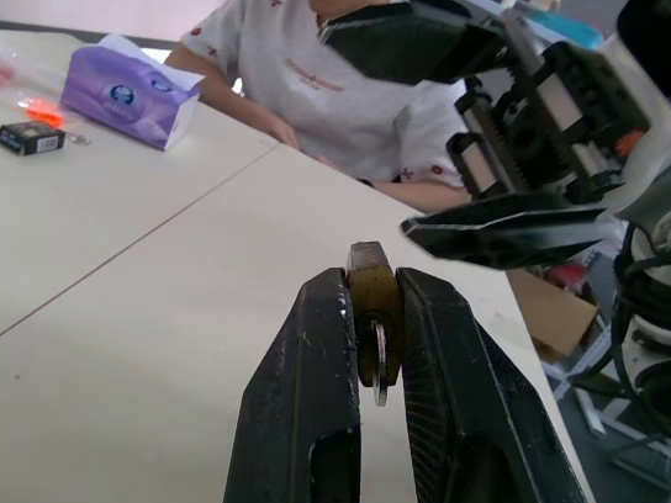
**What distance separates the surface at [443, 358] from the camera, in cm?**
6.8 cm

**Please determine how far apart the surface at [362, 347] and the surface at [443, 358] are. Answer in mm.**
24 mm

